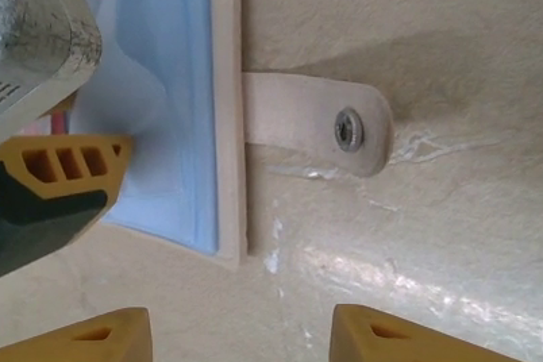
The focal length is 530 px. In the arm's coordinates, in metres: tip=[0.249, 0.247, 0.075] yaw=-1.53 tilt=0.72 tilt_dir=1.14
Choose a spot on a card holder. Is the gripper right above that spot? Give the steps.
Card holder: pixel (226, 88)
Going straight down, the gripper lands at: (389, 234)
Gap right in the image ≈ -0.053 m
Gap up in the image ≈ 0.037 m
Image right, in the arm's axes = (cos(yaw), sin(yaw)) = (cos(-1.53), sin(-1.53)) = (0.041, -0.999)
Image up, in the arm's axes = (-sin(yaw), cos(yaw)) = (0.999, 0.041)
Move = gap right * image right + gap up * image up = -0.053 * (0.041, -0.999) + 0.037 * (0.999, 0.041) = (0.035, 0.054) m
Goal = tip + move = (0.249, 0.247) + (0.035, 0.054) = (0.284, 0.301) m
Length of the move = sqrt(0.035^2 + 0.054^2) = 0.064 m
Lined up (within 0.02 m)? 0.064 >= 0.02, so no
